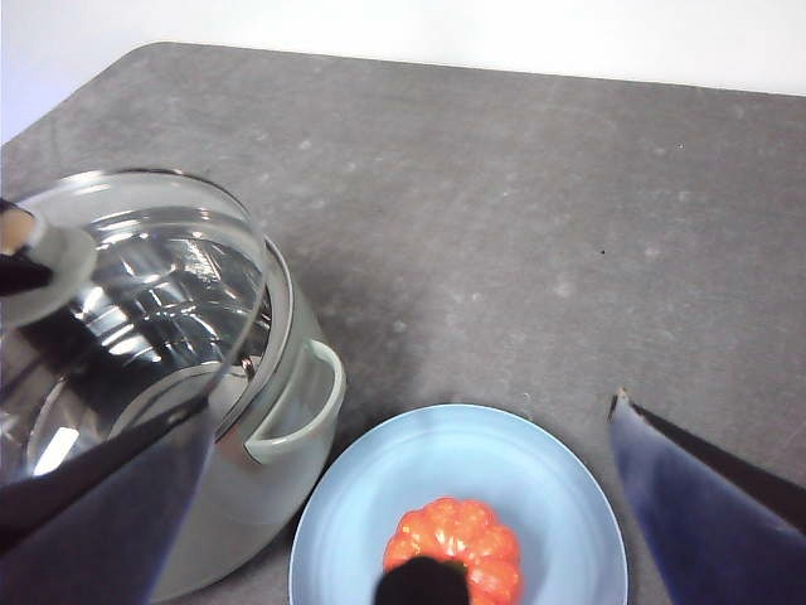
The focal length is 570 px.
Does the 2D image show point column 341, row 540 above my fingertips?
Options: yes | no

no

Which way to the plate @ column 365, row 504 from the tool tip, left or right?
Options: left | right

left

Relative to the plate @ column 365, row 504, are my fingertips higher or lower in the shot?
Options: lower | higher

higher

